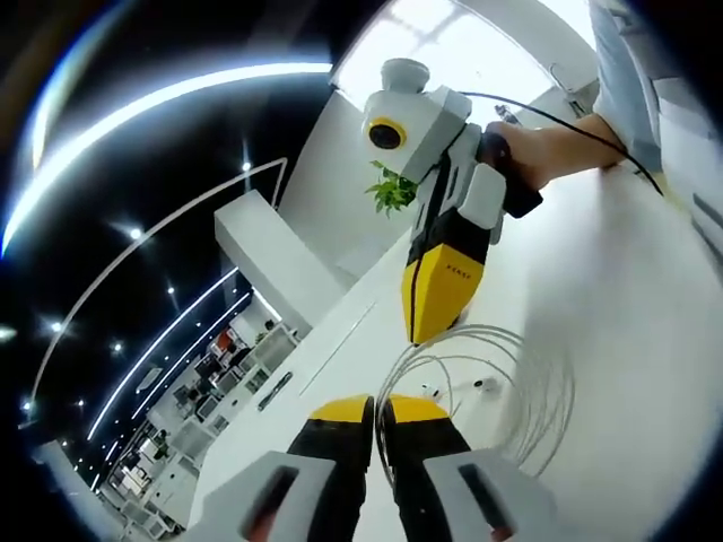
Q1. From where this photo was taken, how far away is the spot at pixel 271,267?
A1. 2.70 m

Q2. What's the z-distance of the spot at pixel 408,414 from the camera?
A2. 0.08 m

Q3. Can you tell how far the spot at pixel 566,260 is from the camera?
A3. 0.16 m

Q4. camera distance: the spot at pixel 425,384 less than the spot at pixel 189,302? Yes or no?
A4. yes

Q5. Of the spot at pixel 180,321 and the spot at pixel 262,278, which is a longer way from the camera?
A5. the spot at pixel 180,321

